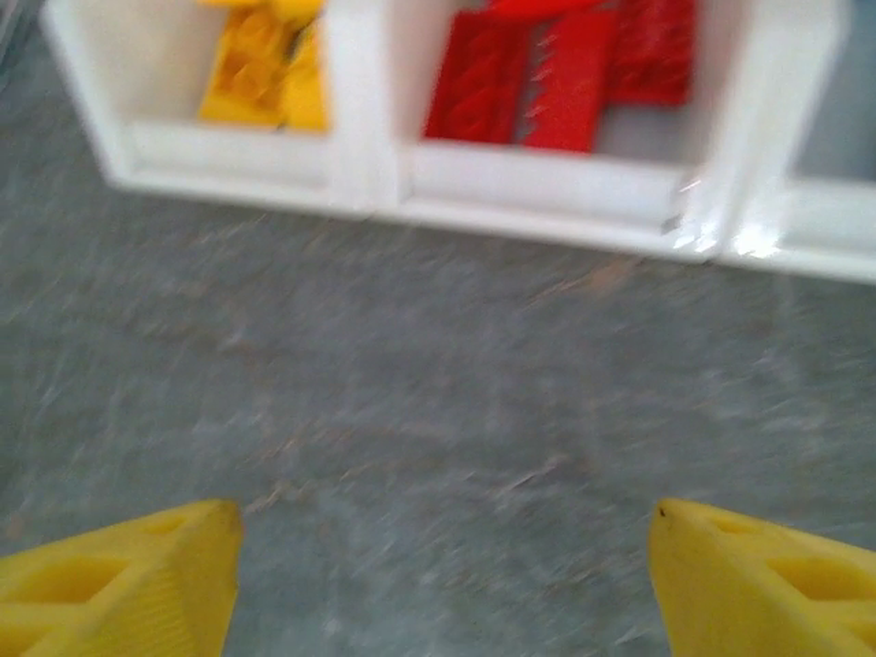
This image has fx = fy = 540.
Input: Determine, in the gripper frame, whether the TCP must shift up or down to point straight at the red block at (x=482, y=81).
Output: up
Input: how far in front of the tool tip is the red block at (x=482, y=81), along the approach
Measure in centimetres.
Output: 16.4 cm
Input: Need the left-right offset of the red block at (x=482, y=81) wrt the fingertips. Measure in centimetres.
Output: 1.5 cm right
